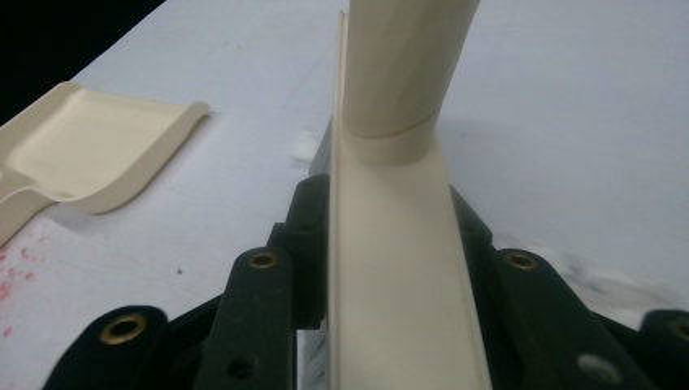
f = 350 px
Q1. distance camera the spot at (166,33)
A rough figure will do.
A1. 36 centimeters

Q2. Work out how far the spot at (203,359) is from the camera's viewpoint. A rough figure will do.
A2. 5 centimeters

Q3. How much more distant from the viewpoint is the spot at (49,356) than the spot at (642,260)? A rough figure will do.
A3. 4 centimeters

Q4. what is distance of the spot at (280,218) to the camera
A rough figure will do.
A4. 18 centimeters

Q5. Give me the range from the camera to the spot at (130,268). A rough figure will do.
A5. 19 centimeters

